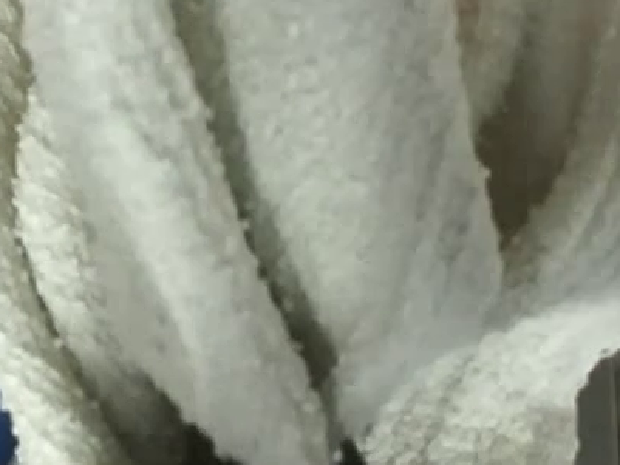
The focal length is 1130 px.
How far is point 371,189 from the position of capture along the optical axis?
14.8cm

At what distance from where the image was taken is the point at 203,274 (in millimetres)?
141

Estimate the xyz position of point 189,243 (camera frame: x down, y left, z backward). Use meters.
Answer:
(0.001, 0.015, -0.141)

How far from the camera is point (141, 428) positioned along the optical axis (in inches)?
6.18

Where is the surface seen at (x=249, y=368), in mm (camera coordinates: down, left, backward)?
(17, 8, -142)

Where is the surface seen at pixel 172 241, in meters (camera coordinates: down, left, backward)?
(0.001, 0.017, -0.141)

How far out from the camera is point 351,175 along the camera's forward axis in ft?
0.484

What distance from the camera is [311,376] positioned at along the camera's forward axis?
15.1cm

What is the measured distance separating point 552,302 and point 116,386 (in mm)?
60

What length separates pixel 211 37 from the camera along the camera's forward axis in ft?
0.483

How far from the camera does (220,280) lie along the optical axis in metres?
0.142

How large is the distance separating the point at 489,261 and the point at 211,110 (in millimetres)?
41

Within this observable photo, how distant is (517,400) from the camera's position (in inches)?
6.70

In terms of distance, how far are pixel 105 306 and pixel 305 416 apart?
0.031 m

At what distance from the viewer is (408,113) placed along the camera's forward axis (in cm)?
14.7

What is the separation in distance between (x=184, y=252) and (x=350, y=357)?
26 mm
